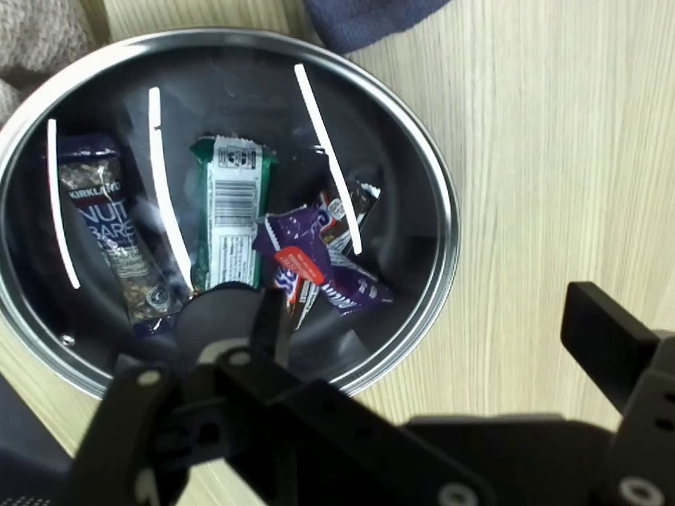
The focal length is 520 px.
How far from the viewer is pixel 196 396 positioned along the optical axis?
113mm

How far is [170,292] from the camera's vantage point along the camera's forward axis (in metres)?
0.375

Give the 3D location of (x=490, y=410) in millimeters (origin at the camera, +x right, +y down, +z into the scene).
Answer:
(156, 161, 529)

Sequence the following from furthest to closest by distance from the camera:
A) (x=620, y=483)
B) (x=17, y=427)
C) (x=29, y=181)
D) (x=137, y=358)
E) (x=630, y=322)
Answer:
1. (x=17, y=427)
2. (x=137, y=358)
3. (x=29, y=181)
4. (x=630, y=322)
5. (x=620, y=483)

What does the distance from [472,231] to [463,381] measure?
0.172 meters

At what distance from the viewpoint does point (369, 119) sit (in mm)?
320

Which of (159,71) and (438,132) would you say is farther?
(438,132)

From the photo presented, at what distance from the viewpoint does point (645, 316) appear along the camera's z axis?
0.480 meters

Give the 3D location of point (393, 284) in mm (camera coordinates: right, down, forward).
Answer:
(42, 24, 392)

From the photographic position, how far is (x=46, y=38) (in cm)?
25.1

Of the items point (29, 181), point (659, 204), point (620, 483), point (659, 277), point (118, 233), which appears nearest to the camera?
point (620, 483)

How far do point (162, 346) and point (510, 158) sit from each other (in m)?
0.294

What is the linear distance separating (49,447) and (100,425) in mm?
906

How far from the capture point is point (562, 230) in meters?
0.412

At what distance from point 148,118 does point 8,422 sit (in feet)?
2.394

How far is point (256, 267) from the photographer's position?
35.6cm

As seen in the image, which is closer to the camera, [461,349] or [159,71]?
[159,71]

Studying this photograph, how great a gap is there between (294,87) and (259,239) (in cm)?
9.5

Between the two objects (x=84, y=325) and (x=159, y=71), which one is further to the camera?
(x=84, y=325)

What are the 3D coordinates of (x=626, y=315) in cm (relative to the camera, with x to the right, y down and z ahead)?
(7.6, 1.7, 13.7)

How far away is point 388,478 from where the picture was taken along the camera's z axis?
74 mm

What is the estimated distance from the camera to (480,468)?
0.087 m

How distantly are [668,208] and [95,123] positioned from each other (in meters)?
0.423
